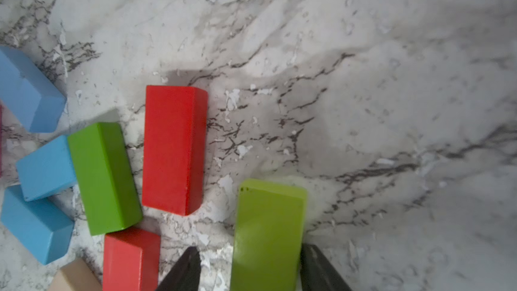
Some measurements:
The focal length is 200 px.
the red block at (176, 106) from fingertips, gripper axes (cm):
left by 3.5, up by 5.9, forward by 3.4
side shift to align with the tan block at (74, 290) (cm):
left by 11.4
jaw tips to the tan block at (74, 290) forward along the approach axis (cm):
1.6
Cam-frame gripper up/down to face the green block at (271, 203):
up
lateral correction for the green block at (271, 203) (cm):
right by 1.0
Wrist image vertical direction from the gripper axis for the tan block at (74, 290):
down
